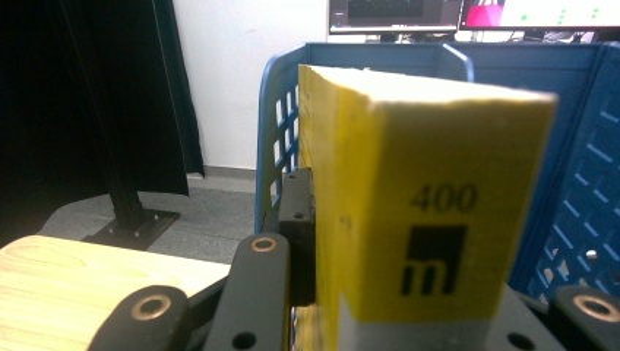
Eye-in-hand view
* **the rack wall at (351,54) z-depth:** 0.208 meters.
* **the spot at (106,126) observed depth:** 1.292 meters.
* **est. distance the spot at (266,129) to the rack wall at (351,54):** 0.097 meters.
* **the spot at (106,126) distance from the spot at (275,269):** 1.494 meters.
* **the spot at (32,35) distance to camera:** 1.140 meters.
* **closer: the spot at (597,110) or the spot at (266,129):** The spot at (266,129).
